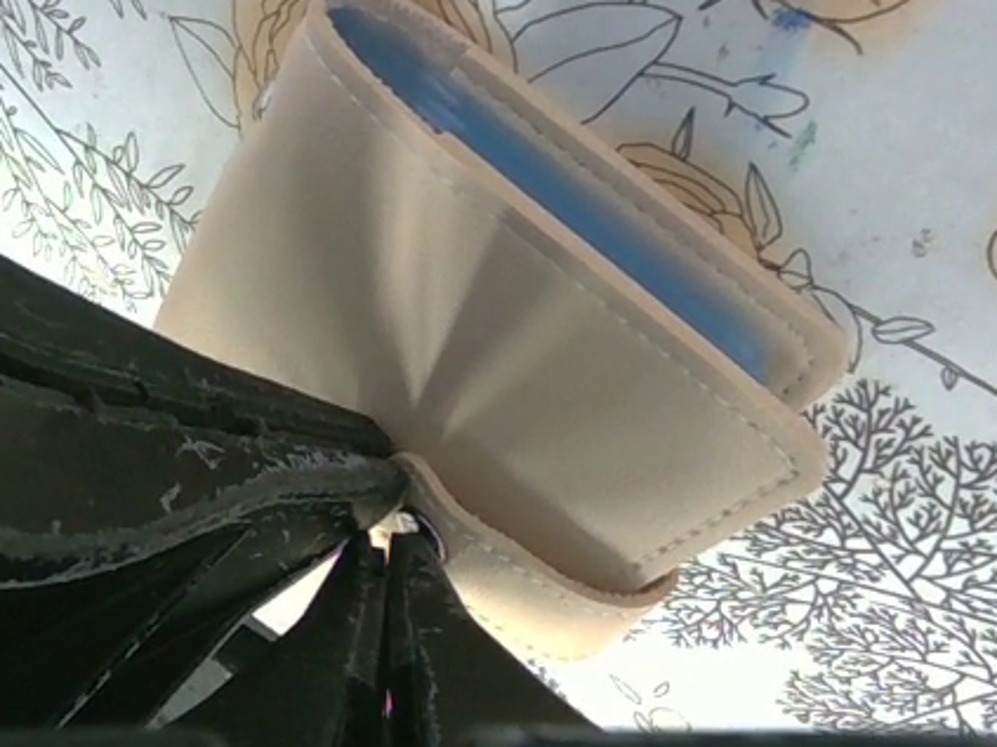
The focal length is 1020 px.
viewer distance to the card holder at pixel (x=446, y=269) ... 5 inches.
